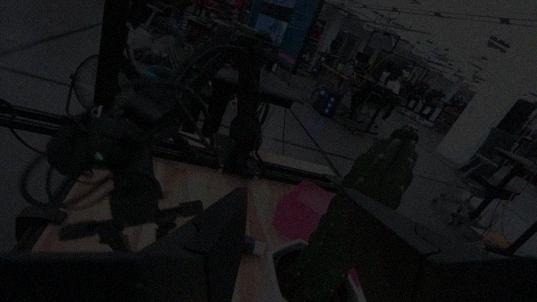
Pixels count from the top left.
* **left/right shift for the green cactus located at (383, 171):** right by 4.4 inches
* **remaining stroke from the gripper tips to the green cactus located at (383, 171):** 6.7 inches
